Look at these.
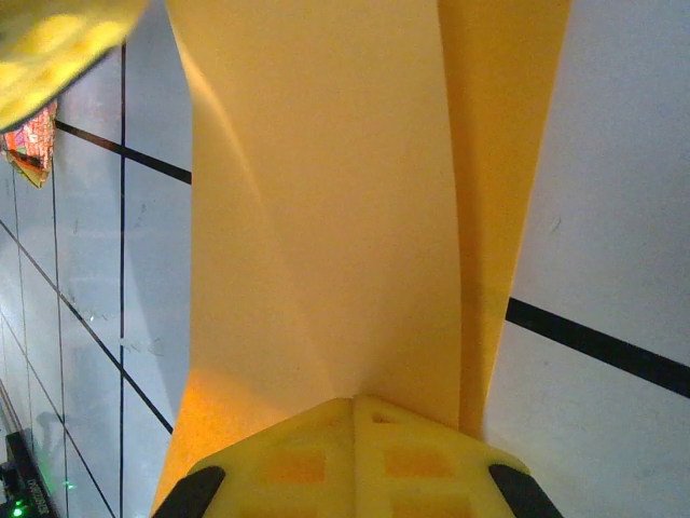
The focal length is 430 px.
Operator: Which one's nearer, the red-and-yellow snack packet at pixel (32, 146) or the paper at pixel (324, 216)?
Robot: paper
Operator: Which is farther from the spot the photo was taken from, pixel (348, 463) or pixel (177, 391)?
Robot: pixel (177, 391)
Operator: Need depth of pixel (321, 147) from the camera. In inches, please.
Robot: 3.4
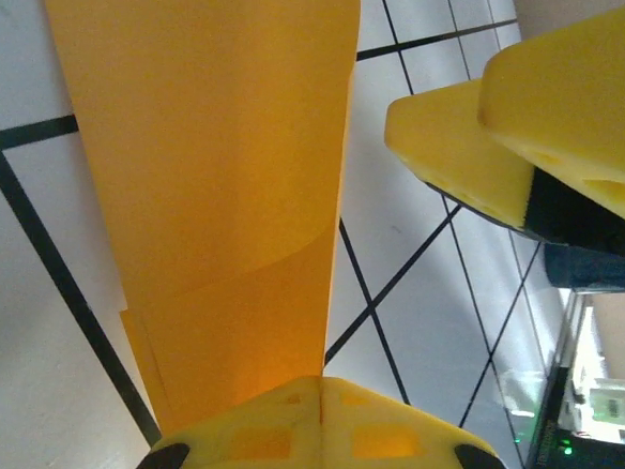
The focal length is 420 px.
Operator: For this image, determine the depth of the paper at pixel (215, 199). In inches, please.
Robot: 4.9
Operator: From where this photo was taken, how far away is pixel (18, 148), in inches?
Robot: 3.5
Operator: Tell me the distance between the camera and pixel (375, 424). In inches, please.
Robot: 2.8
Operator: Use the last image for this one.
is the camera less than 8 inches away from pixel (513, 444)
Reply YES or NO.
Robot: NO.
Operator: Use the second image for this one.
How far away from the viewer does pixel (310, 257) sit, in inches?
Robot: 5.4
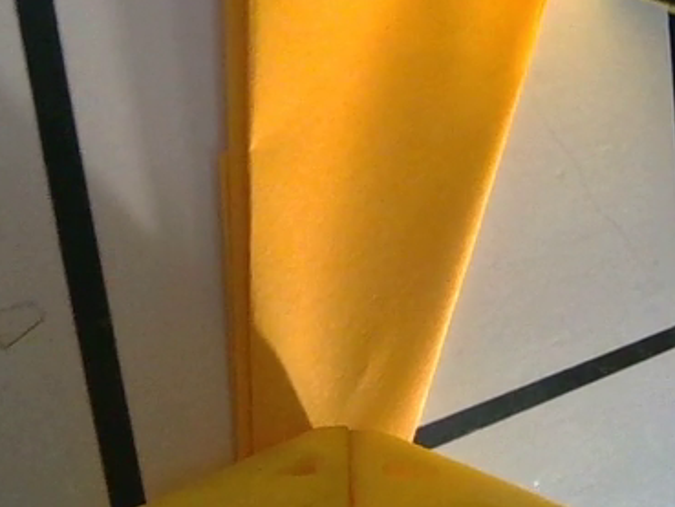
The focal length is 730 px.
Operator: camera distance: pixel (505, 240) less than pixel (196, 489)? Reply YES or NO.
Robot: NO.
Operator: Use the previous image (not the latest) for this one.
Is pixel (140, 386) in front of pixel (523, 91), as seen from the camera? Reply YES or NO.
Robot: NO.
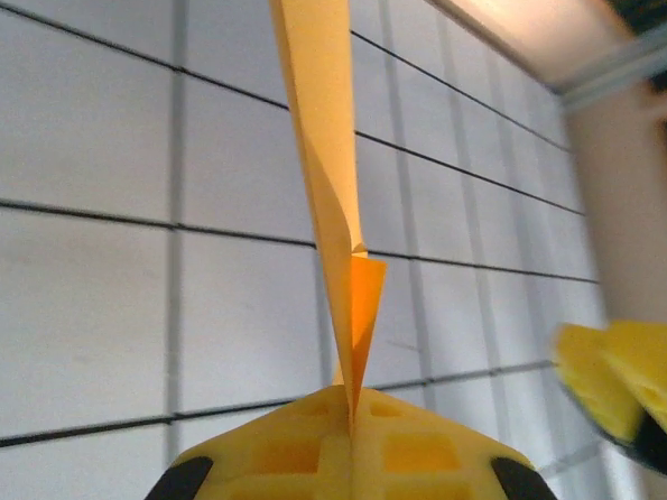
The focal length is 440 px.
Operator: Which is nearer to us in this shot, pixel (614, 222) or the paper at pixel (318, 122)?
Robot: paper at pixel (318, 122)
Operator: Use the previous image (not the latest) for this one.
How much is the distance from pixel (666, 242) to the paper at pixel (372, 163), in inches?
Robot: 2.4
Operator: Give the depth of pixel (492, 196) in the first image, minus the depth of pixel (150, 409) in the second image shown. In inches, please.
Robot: -1.6
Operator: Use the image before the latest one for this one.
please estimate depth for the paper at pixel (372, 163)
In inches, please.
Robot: 3.7
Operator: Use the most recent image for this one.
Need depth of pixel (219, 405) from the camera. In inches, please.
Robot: 9.4
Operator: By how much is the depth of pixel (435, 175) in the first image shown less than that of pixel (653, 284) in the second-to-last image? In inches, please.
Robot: 2.1
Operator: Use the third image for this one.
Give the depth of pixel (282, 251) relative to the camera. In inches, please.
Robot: 3.5
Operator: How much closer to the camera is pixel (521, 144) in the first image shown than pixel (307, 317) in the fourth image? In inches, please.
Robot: 9.0
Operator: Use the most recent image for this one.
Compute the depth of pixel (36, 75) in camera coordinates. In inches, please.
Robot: 8.6
